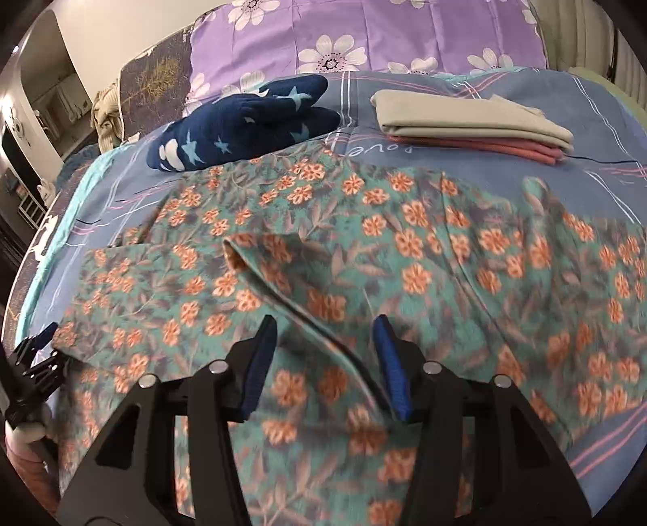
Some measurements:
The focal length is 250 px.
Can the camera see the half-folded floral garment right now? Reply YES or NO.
YES
